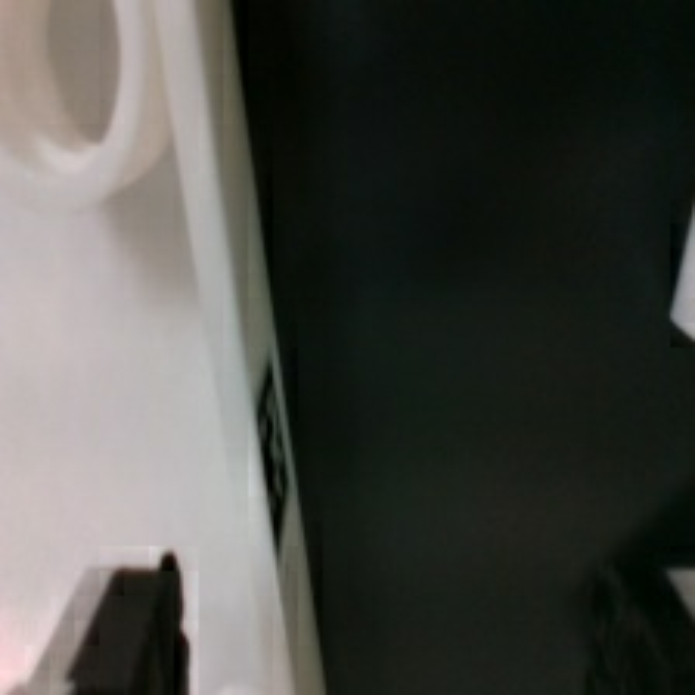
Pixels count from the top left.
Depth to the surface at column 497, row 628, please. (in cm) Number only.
12.9
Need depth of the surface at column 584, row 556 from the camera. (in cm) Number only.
12.4
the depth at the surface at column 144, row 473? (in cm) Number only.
11.9
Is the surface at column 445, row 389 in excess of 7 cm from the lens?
yes
